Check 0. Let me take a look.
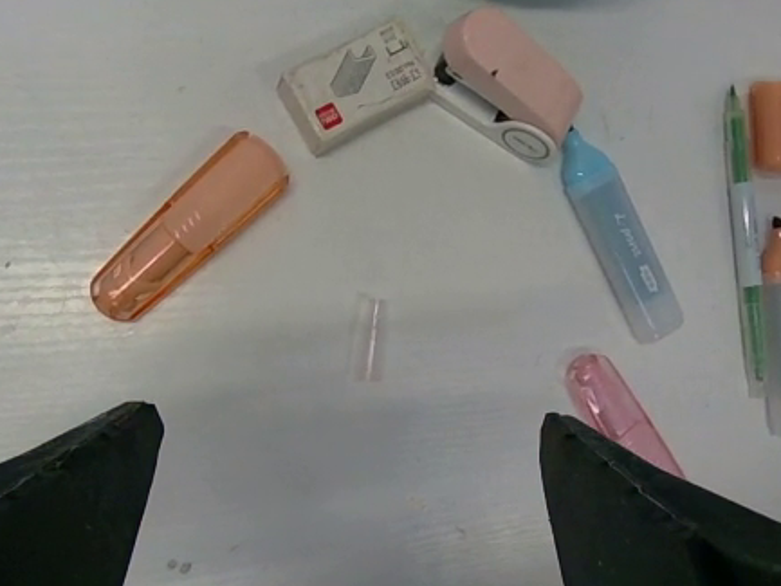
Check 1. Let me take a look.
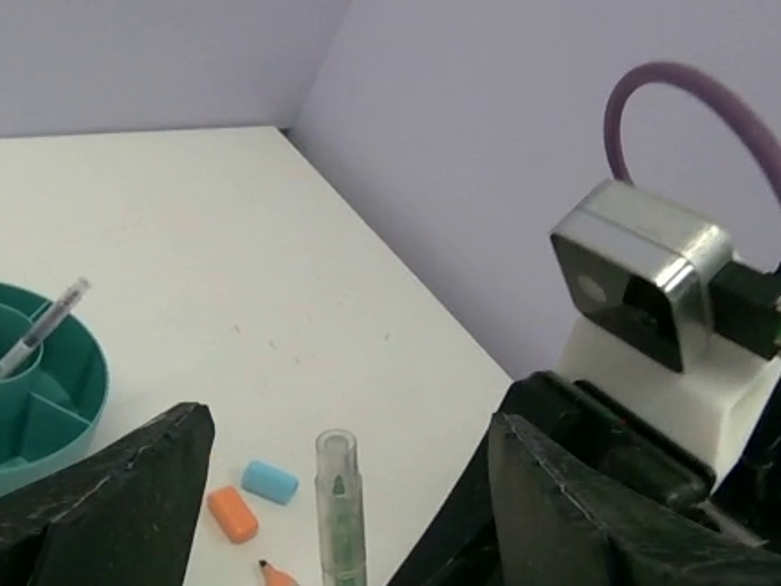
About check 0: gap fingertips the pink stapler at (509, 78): 17 centimetres
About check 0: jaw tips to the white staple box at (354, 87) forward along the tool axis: 16 centimetres
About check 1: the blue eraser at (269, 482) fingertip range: 43 centimetres
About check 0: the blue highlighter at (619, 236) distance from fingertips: 20 centimetres
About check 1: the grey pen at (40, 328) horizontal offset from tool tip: 19 centimetres to the left
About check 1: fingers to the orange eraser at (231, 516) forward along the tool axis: 15 centimetres
